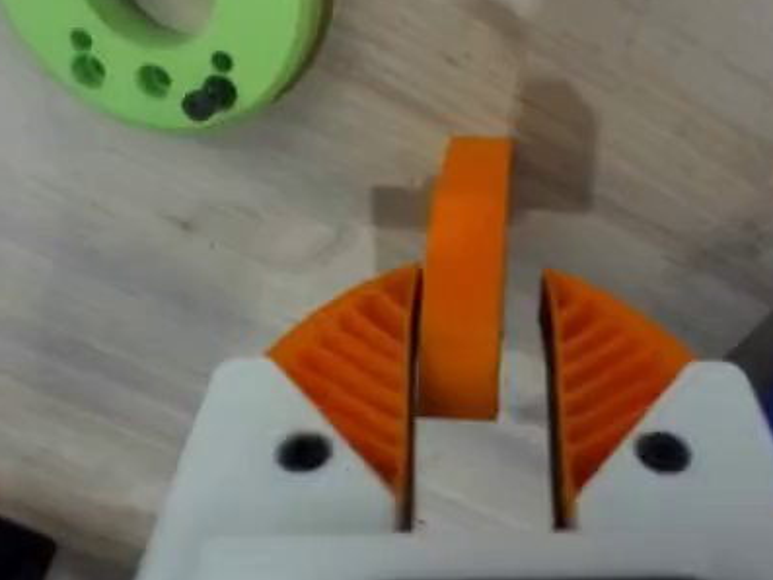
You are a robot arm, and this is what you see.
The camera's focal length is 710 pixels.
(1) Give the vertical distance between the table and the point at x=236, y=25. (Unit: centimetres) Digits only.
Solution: 2.0
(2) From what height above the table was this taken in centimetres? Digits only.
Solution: 21.7
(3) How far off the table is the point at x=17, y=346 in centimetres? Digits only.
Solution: 0.0
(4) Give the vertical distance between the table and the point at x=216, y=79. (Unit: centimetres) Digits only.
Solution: 2.0
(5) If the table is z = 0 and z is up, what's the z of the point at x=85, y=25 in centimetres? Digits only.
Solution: 2.0
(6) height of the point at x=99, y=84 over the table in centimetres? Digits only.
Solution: 1.7
